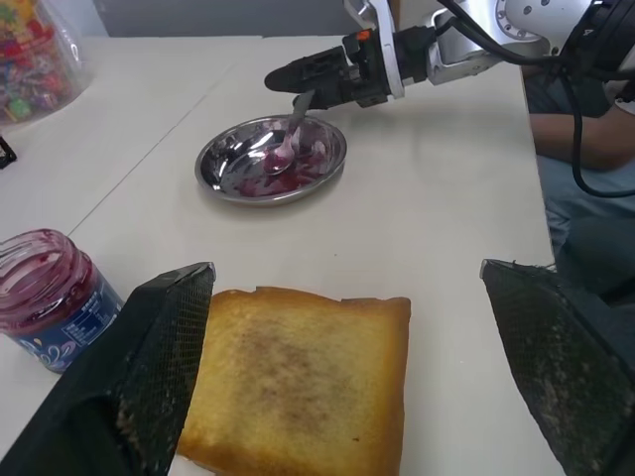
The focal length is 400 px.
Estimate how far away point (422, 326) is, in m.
0.24
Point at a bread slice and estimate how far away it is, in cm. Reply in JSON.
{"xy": [299, 397], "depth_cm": 20.1}
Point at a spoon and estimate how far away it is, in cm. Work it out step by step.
Position in the image: (279, 161)
Edges: (271, 173), (314, 94)
Span in pixels = sqrt((314 - 271)^2 + (173 - 94)^2) = 90 px
Actual span: about 8.5 cm
Depth = focal length * actual span / span in pixels = 400 * 8.5 / 90 = 37.8 cm
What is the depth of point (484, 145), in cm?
36.9
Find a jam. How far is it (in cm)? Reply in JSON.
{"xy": [58, 302], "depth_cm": 20.6}
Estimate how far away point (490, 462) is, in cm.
18.9
